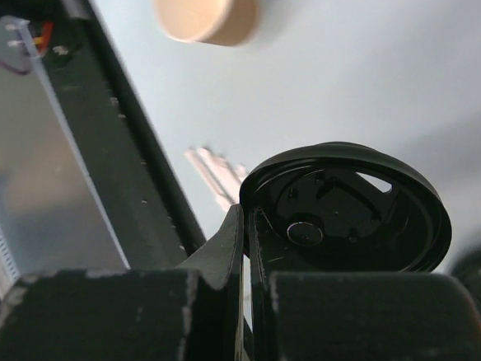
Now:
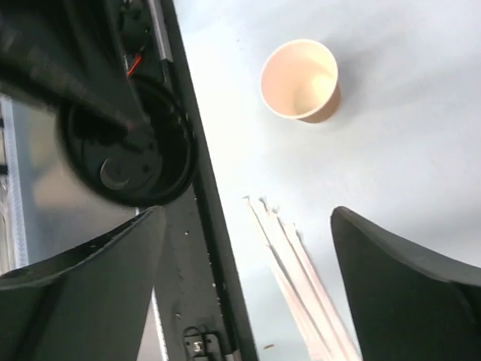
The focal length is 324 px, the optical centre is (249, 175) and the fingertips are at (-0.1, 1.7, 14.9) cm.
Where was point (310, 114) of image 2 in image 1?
[210, 31]
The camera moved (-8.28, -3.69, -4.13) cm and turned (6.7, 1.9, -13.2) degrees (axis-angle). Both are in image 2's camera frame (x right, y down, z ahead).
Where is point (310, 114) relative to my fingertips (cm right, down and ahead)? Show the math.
Match in image 1: (210, 31)
Lens distortion: small
Without the rotation = (210, 31) rotated by (-6.7, -1.9, 13.2) degrees = (229, 68)
Disparity in x = 229 - 310 = -81 px
Pixels from centre = 229 - 249 = -20 px
Depth = (focal length * move right - pixels from centre * move ahead) / disparity = (324 * (-8.28) - (-20) * (-4.13)) / (-81) = (-2682.72 - 82.6) / (-81) = -2765.32 / (-81) = 34.1 cm
Right of the camera = (x - centre x) * depth / focal length = (310 - 249) * 34.1 / 324 = 6.4 cm
Down from the camera = (y - centre y) * depth / focal length = (114 - 175) * 34.1 / 324 = -6.4 cm
From the fingertips = (right, down, depth) - fingertips = (6.4, -6.4, 34.1) - (-0.1, 1.7, 14.9) = (6.5, -8.1, 19.2) cm
If I closed now, would that point be between the fingertips? no
